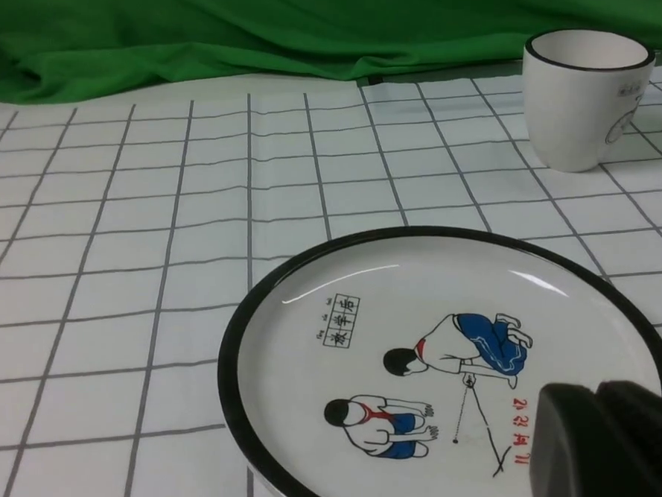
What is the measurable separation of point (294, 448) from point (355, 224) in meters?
0.174

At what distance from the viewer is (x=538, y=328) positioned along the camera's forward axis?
0.316m

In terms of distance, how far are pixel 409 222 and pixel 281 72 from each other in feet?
0.854

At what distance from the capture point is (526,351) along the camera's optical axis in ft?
0.998

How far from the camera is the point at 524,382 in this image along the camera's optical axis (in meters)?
0.289

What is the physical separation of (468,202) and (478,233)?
0.236 feet

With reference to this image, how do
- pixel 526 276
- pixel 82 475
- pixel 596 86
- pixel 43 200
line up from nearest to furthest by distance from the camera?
pixel 82 475 → pixel 526 276 → pixel 596 86 → pixel 43 200

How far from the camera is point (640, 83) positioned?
40.3 cm

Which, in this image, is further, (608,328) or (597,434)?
(608,328)

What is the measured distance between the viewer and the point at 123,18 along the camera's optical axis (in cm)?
59.0

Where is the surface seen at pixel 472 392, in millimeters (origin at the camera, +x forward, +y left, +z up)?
(285, -60, -61)

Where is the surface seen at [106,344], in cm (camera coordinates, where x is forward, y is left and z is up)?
(32.4, 10.9, -4.6)

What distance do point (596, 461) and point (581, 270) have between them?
254mm

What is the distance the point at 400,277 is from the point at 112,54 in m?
0.364

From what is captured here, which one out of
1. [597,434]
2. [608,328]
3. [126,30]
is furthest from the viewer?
[126,30]

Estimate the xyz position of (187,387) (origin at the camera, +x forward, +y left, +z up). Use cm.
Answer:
(30.0, 6.4, -6.2)

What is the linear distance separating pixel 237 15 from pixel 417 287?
356mm

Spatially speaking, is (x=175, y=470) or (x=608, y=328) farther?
(x=608, y=328)

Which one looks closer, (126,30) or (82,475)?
(82,475)

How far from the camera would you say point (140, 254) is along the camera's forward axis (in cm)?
38.5

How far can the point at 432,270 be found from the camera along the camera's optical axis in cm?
35.0

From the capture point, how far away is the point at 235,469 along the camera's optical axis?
0.263 m

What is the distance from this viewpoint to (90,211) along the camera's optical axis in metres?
0.424
